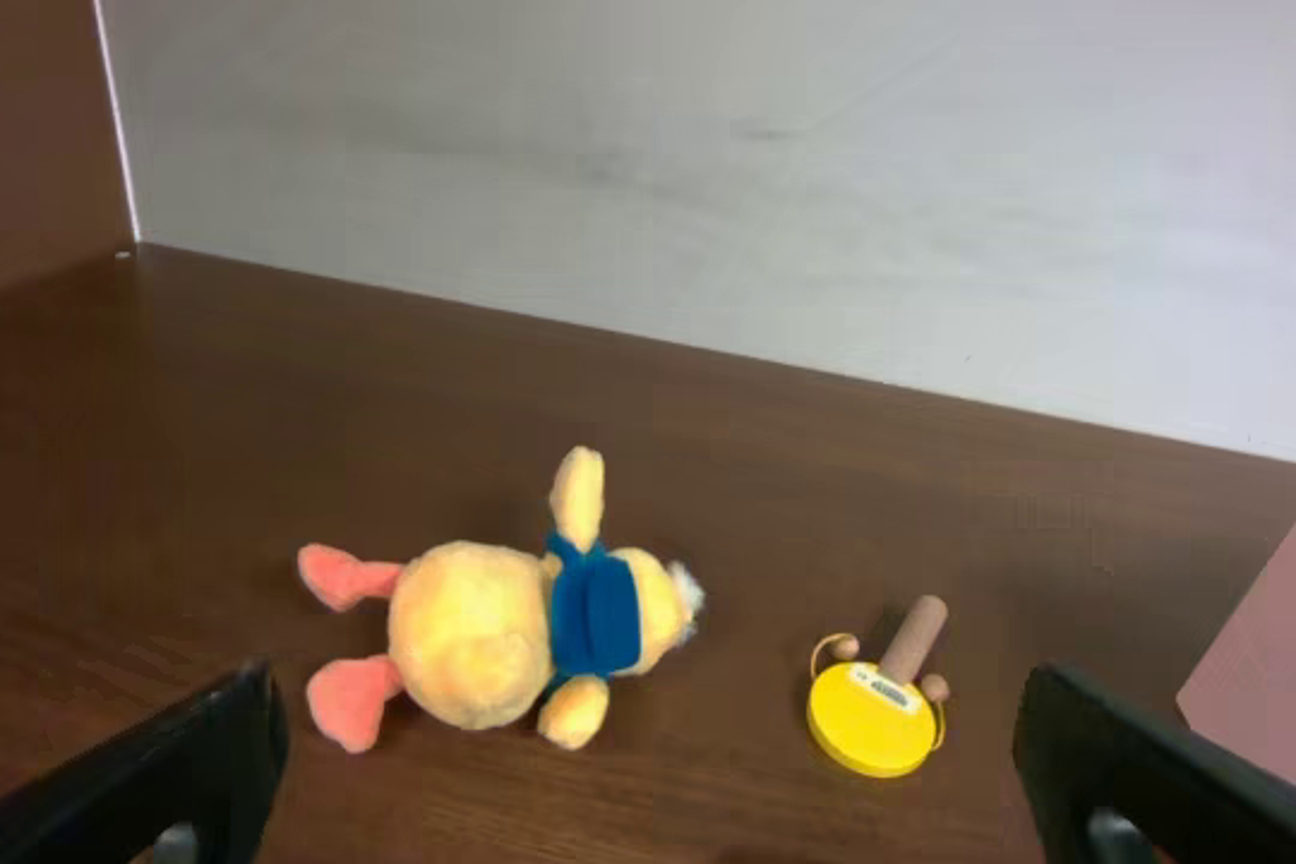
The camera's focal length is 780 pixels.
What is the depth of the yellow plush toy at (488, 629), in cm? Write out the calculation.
Physical span ≈ 13.9 cm
Edge pixels: (308, 695), (662, 567)
Span in pixels = √((662 − 308)² + (695 − 567)²) = 376 px
Depth = focal length × physical span / span in pixels = 780 × 13.9 / 376 = 28.8 cm
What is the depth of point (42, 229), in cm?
59.2
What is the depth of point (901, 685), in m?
0.33
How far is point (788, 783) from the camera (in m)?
0.29
